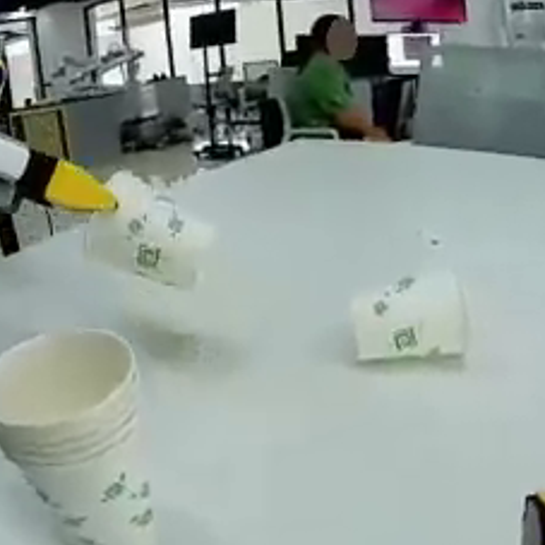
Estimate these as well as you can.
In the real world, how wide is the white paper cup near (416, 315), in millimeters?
It's about 57 mm across.
